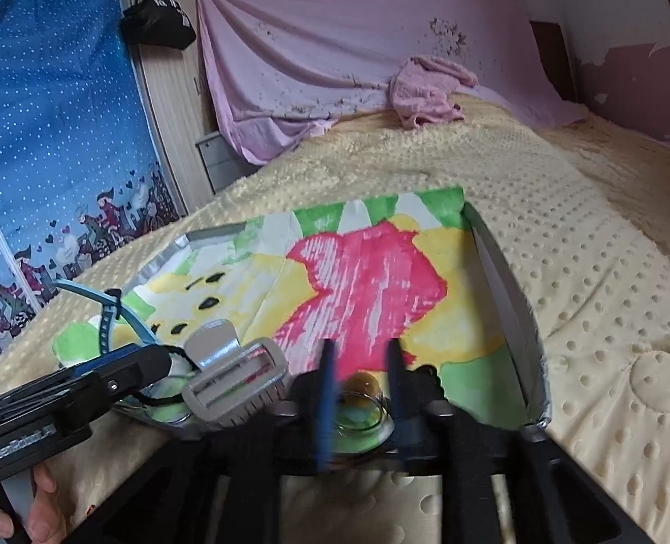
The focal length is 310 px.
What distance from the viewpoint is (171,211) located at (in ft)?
3.808

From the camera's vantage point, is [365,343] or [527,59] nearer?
[365,343]

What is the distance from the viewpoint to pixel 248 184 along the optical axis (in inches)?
23.79

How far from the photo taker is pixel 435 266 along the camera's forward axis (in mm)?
250

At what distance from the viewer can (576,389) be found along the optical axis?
12.3cm

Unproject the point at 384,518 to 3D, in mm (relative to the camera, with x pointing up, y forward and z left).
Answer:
(-102, 98, -18)

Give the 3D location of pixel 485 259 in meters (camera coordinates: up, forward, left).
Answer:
(0.010, 0.223, -0.117)

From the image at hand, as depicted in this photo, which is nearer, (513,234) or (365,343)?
(365,343)

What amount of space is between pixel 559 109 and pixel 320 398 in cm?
145.3

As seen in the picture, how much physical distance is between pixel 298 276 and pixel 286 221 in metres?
0.081

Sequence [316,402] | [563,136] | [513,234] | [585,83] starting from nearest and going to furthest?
[316,402] → [513,234] → [563,136] → [585,83]

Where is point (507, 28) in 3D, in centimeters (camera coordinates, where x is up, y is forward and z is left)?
(119.2, 98.9, -81.2)

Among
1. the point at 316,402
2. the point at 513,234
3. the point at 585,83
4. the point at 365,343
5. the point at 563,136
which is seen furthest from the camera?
the point at 585,83

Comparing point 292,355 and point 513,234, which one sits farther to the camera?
point 513,234

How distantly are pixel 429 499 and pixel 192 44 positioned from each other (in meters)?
1.841

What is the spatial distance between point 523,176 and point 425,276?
28.4 centimetres

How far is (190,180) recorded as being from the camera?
4.297 ft

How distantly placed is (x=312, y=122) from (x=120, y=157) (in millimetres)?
757

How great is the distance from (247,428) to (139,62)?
1.505 meters

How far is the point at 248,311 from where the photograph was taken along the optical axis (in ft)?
0.837

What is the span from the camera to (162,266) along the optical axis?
33.7 centimetres

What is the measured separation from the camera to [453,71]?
948 millimetres

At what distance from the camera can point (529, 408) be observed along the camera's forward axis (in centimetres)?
11.0
